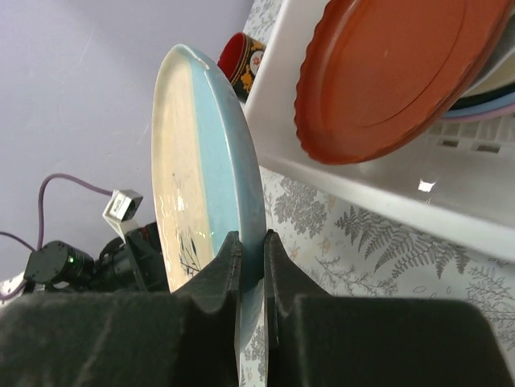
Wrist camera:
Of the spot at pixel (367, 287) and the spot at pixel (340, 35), the spot at pixel (340, 35) is higher.
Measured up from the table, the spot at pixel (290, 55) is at 0.149 m.
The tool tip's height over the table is 0.215 m.
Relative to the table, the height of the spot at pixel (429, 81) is 0.141 m.
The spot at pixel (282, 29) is 0.165 m above the table.
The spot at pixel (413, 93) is 0.139 m above the table.
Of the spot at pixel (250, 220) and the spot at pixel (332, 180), the spot at pixel (250, 220) is higher.
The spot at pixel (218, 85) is 0.249 m above the table.
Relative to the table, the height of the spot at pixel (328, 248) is 0.000 m.
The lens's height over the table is 0.297 m.
